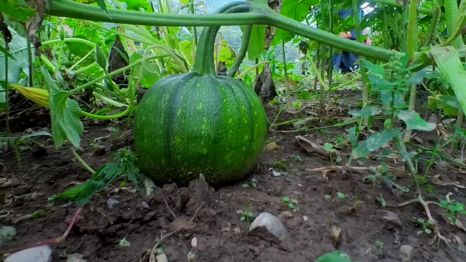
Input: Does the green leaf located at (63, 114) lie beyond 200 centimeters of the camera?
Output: no
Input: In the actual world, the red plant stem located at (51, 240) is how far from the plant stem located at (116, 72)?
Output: approx. 35.3 centimeters
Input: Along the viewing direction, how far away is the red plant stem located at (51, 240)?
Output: approx. 59.1 centimeters
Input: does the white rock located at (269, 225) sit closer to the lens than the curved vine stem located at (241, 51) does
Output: yes
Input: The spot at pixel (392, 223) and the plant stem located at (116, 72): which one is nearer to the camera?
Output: the spot at pixel (392, 223)
